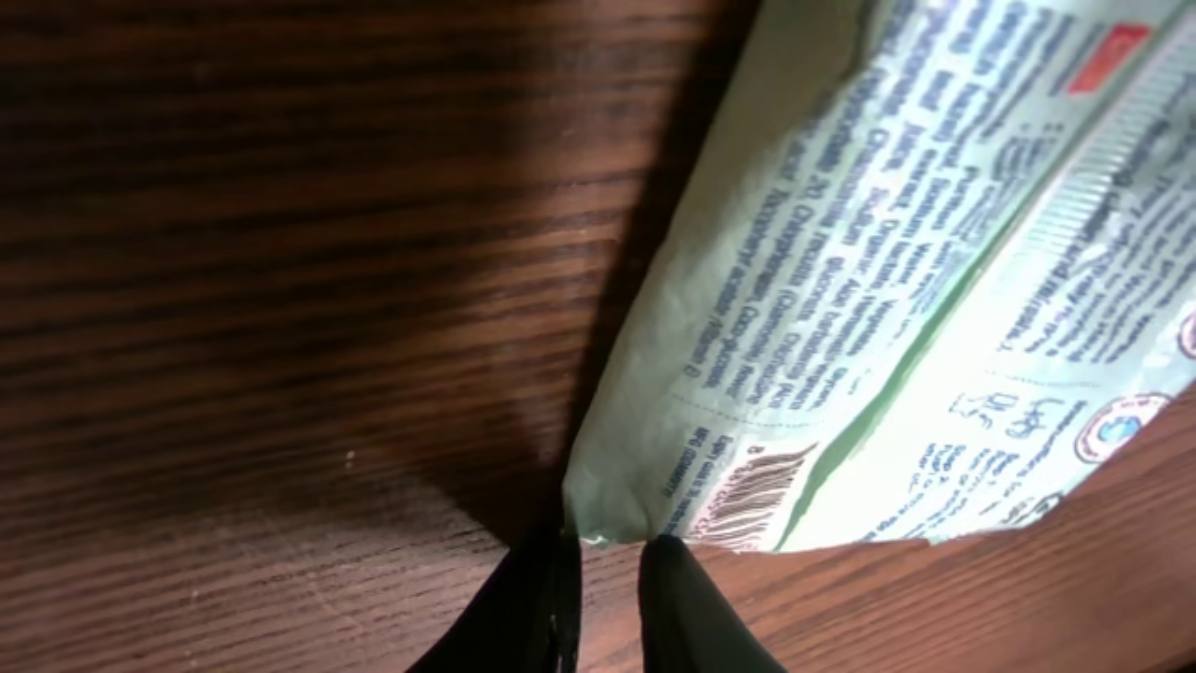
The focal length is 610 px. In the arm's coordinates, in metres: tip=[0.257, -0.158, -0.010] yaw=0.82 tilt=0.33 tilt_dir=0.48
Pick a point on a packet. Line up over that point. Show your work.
Packet: pixel (907, 339)
Going straight down, the gripper lands at: (594, 553)
Offset right in the picture: about 0.037 m
Offset up in the picture: about 0.040 m
Picture right, in the arm's axes = (cos(yaw), sin(yaw)) = (cos(0.82), sin(0.82)) = (0.682, 0.731)
Picture up, in the arm's axes = (-sin(yaw), cos(yaw)) = (-0.731, 0.682)
Move = offset right * picture right + offset up * picture up = 0.037 * (0.682, 0.731) + 0.040 * (-0.731, 0.682) = (-0.004, 0.054) m
New position = tip + move = (0.257, -0.158) + (-0.004, 0.054) = (0.253, -0.104) m
Length of the move = sqrt((-0.004)^2 + 0.054^2) = 0.054 m
Lined up before the move (within 0.02 m)? 0.054 >= 0.02, so no
